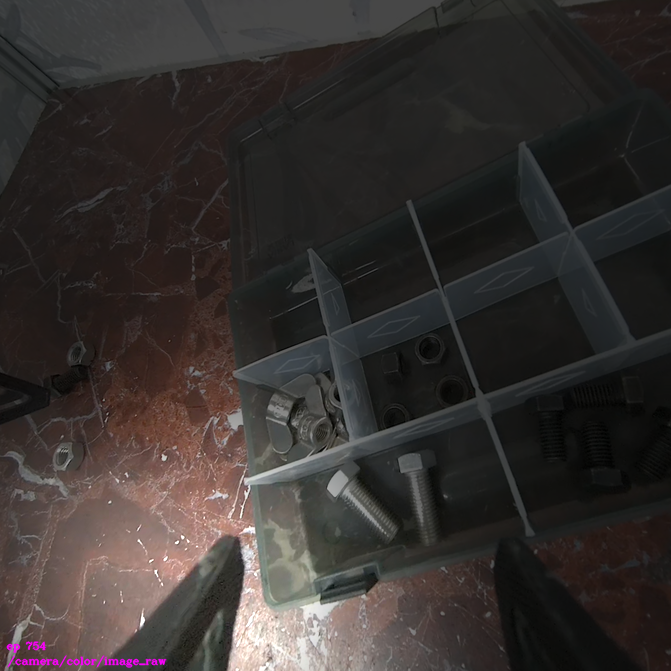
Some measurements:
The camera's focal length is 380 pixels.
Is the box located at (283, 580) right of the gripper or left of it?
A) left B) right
A
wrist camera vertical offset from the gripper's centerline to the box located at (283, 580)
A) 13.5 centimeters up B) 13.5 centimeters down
B
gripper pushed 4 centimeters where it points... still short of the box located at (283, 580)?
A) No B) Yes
B
